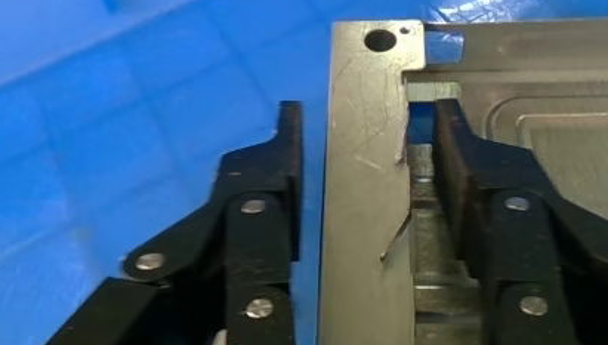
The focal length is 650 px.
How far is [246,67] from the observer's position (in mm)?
260

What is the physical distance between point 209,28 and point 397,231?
0.15 metres

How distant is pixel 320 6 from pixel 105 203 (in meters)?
0.12

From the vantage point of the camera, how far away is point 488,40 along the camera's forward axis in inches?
8.20

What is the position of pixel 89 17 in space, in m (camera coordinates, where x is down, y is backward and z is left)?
(-0.066, -0.270, 0.091)

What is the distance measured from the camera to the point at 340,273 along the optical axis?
0.15 metres

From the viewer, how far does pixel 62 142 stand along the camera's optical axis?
0.26m

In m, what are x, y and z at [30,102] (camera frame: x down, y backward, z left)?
(-0.029, -0.269, 0.113)

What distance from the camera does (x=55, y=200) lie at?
240mm

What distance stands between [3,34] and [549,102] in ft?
0.69

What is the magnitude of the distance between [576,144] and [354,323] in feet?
0.35

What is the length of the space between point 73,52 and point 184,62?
0.05 meters

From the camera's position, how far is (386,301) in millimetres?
148

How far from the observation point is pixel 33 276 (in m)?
0.22

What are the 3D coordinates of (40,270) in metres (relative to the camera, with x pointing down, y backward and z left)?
(0.033, -0.225, 0.089)

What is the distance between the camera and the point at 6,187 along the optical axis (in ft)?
0.81

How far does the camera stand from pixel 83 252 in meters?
0.23
